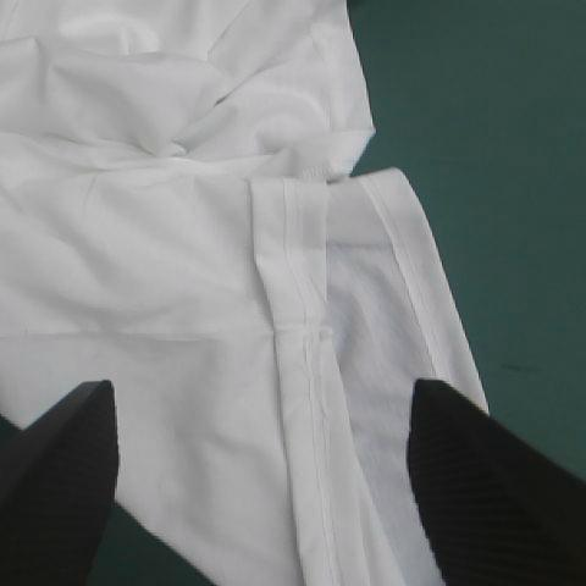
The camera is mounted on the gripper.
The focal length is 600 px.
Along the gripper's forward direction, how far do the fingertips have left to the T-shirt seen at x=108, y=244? 0.178 m
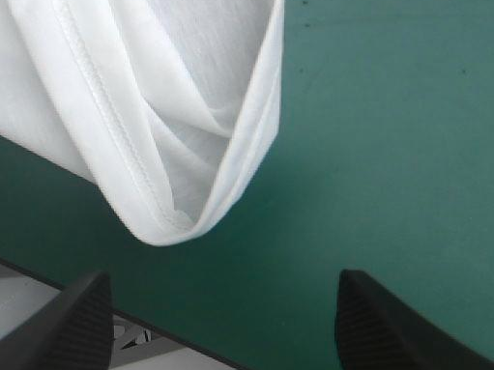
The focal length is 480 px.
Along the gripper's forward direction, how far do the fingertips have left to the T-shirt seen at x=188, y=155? 0.073 m
